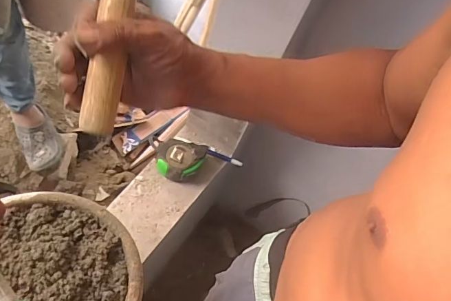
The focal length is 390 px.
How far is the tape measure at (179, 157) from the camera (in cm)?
76.5
